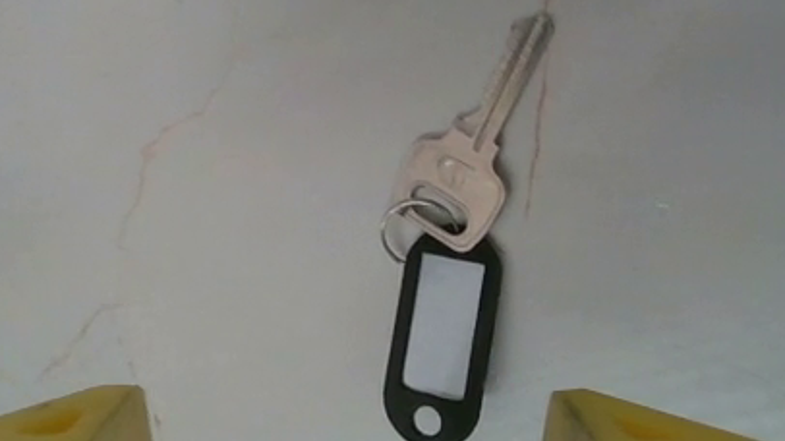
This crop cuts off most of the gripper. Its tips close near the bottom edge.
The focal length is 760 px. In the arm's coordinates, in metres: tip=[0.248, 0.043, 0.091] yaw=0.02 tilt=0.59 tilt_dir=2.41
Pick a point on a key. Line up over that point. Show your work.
Key: pixel (466, 153)
Where the gripper would land: (501, 284)
Error right in the image ~ -0.008 m
Error up in the image ~ 0.027 m
Image right, in the arm's axes = (cos(yaw), sin(yaw)) = (cos(0.02), sin(0.02)) = (1.000, 0.020)
Image up, in the arm's axes = (-sin(yaw), cos(yaw)) = (-0.020, 1.000)
Move = error right * image right + error up * image up = -0.008 * (1.000, 0.020) + 0.027 * (-0.020, 1.000) = (-0.009, 0.027) m
New position = tip + move = (0.248, 0.043) + (-0.009, 0.027) = (0.239, 0.070) m
Length of the move = sqrt((-0.009)**2 + 0.027**2) = 0.028 m
Already lined up (within 0.02 m)? 0.028 >= 0.02, so no
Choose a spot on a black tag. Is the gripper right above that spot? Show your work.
Black tag: pixel (443, 339)
Where the gripper would land: (501, 284)
Error right in the image ~ -0.011 m
Error up in the image ~ -0.013 m
Image right, in the arm's axes = (cos(yaw), sin(yaw)) = (cos(0.02), sin(0.02)) = (1.000, 0.020)
Image up, in the arm's axes = (-sin(yaw), cos(yaw)) = (-0.020, 1.000)
Move = error right * image right + error up * image up = -0.011 * (1.000, 0.020) + (-0.013) * (-0.020, 1.000) = (-0.011, -0.013) m
New position = tip + move = (0.248, 0.043) + (-0.011, -0.013) = (0.237, 0.030) m
Length of the move = sqrt((-0.011)**2 + (-0.013)**2) = 0.017 m
Lined up (within 0.02 m)? 0.017 < 0.02, so yes
